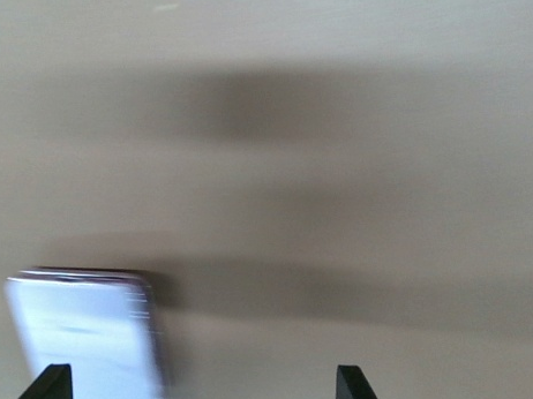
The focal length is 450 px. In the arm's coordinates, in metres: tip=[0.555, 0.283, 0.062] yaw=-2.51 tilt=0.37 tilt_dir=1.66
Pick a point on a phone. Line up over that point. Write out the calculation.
Phone: at (87, 320)
Spot straight below the gripper: (238, 279)
Offset right in the image: about -0.079 m
Offset up in the image: about -0.024 m
Image right, in the arm's axes = (cos(yaw), sin(yaw)) = (cos(-2.51), sin(-2.51)) = (-0.807, -0.590)
Image up, in the arm's axes = (-sin(yaw), cos(yaw)) = (0.590, -0.807)
Move = offset right * image right + offset up * image up = -0.079 * (-0.807, -0.590) + (-0.024) * (0.590, -0.807) = (0.050, 0.066) m
Goal = tip + move = (0.555, 0.283) + (0.050, 0.066) = (0.605, 0.349) m
Length of the move = sqrt(0.050^2 + 0.066^2) = 0.083 m
Lined up already (within 0.02 m)? 0.083 >= 0.02, so no
